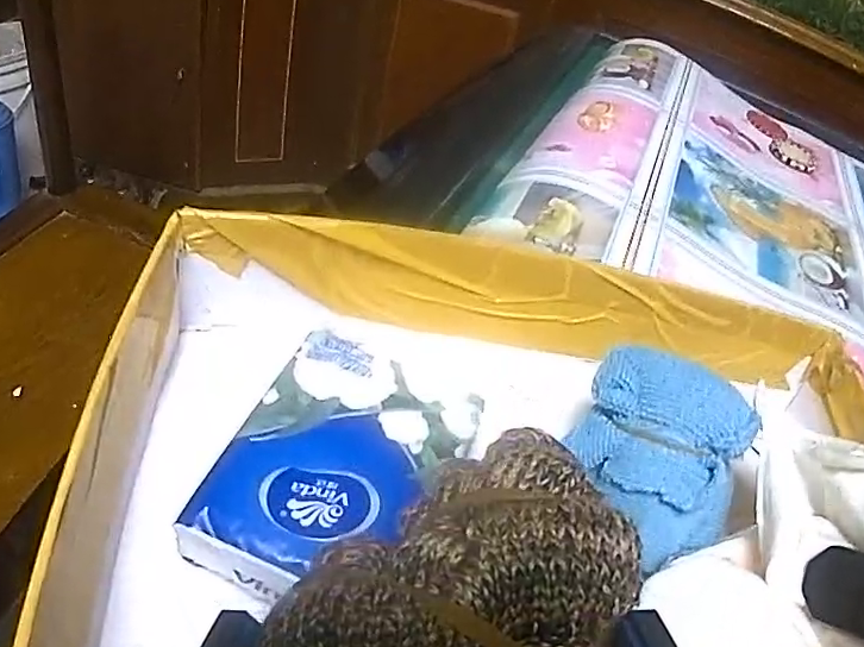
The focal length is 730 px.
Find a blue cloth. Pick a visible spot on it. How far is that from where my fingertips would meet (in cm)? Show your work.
Where the fingertips would meet: at (438, 623), depth: about 13.1 cm
Blue cloth: at (663, 432), depth: about 19.2 cm
Forward = object depth - fingertip depth = 19.2 - 13.1 = 6.1 cm
Right of the fingertips: about 6.1 cm
Down from the fingertips: about -3.5 cm
Straight-line distance = sqrt(forward^2 + right^2 + down^2) = sqrt(6.1^2 + 6.1^2 + (-3.5)^2) = 9.3 cm
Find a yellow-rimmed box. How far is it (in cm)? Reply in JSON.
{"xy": [293, 265], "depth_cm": 20.9}
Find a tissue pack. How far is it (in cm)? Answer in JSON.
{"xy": [345, 432], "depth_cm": 17.8}
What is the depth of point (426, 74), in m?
1.27
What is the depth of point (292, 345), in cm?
22.3
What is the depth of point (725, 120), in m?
0.48
